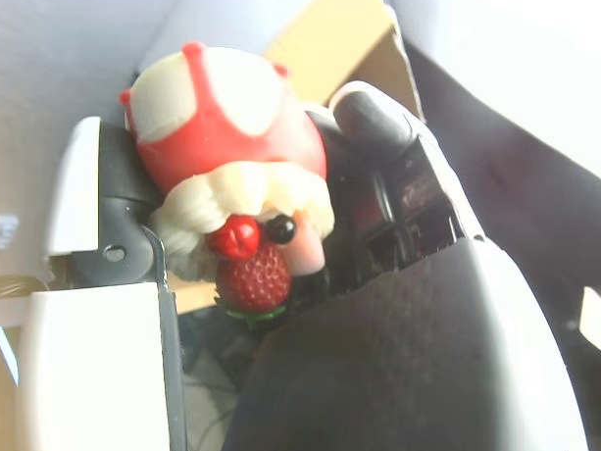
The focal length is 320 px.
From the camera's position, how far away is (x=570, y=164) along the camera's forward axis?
0.418 metres

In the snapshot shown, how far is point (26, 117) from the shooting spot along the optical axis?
0.263 metres

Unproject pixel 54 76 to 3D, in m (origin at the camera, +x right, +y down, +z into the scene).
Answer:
(-0.184, -0.111, 0.256)

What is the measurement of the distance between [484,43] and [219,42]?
0.318m

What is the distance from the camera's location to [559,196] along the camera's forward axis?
0.433 metres

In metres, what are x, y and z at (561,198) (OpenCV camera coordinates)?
(0.370, -0.039, 0.432)

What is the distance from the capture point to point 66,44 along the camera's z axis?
246mm

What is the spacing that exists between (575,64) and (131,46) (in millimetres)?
429

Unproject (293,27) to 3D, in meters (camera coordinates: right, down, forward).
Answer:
(-0.004, -0.127, 0.213)

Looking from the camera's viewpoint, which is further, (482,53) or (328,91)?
(482,53)

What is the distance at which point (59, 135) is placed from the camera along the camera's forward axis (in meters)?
0.289

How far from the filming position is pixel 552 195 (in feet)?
1.442

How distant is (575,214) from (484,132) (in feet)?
0.564

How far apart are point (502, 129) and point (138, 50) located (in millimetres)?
471

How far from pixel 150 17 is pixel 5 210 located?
0.213m

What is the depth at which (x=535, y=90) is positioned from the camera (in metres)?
0.379

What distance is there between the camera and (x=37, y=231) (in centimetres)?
33.9

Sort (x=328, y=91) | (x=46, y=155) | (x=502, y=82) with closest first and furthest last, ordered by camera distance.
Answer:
(x=328, y=91) → (x=46, y=155) → (x=502, y=82)

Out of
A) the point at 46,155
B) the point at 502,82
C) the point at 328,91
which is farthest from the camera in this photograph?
the point at 502,82

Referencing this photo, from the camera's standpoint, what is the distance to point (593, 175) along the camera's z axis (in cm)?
40.0

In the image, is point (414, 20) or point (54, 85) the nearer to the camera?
point (54, 85)

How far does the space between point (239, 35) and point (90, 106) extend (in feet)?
0.481

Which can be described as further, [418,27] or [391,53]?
[418,27]
